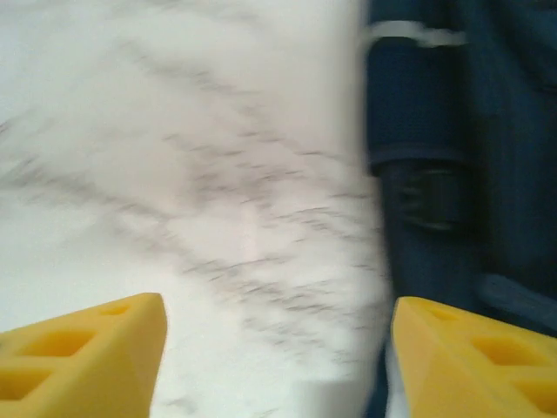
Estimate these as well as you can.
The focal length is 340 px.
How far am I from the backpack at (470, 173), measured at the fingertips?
0.131 metres.

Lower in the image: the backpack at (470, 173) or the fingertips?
The fingertips.

